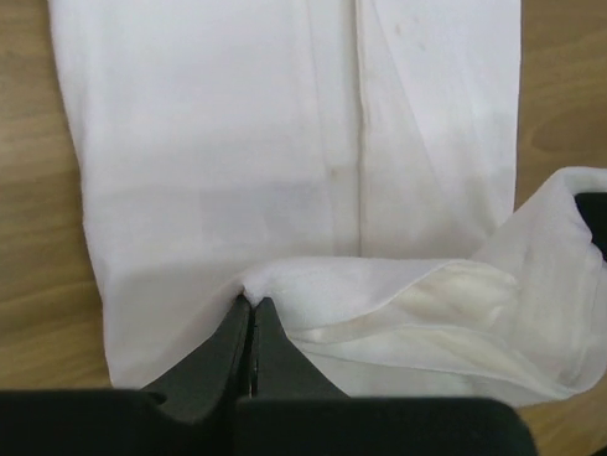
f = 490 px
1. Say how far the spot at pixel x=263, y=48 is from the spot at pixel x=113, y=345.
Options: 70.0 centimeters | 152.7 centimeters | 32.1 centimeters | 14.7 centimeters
14.7 centimeters
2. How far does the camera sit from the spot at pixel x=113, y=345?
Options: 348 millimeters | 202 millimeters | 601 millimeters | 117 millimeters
202 millimeters
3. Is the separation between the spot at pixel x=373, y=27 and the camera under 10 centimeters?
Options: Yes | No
No
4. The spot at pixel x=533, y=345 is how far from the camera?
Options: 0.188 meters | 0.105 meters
0.188 meters
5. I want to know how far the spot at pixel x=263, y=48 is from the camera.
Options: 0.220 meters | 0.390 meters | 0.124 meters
0.220 meters
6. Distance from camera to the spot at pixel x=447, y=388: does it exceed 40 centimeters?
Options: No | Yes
No
